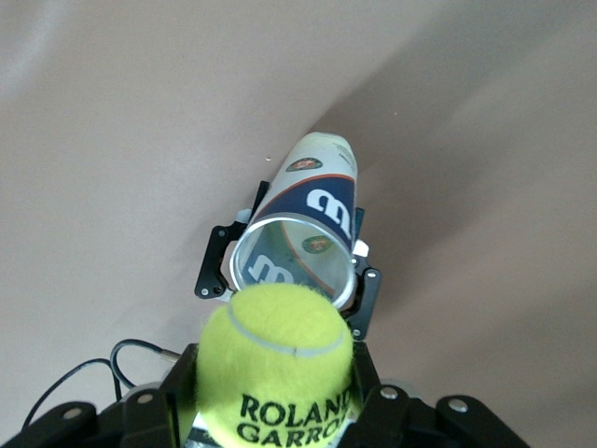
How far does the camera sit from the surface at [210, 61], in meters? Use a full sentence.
The z-distance from the camera to the surface at [210, 61] is 0.361 meters.
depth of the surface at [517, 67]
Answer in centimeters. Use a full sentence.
The distance from the camera to the surface at [517, 67] is 32.8 centimeters.
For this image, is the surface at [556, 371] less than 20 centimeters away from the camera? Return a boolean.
false
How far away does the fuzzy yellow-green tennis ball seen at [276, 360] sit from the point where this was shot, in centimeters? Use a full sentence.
The fuzzy yellow-green tennis ball seen at [276, 360] has a depth from the camera of 13.2 centimeters.
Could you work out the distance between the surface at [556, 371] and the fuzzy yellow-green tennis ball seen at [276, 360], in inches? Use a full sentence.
A straight line from the surface at [556, 371] to the fuzzy yellow-green tennis ball seen at [276, 360] would be 21.7 inches long.
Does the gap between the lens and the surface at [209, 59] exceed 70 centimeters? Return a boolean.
false
